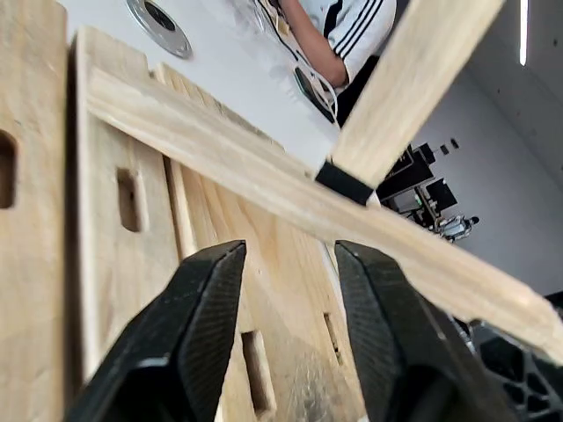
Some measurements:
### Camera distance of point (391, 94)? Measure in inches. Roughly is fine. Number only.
5

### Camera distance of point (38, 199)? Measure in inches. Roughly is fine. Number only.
3

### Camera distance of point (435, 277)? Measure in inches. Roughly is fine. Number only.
5

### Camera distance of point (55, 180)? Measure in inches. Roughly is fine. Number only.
4

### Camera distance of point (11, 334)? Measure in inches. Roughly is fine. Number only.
3

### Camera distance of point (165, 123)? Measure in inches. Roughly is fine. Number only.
5

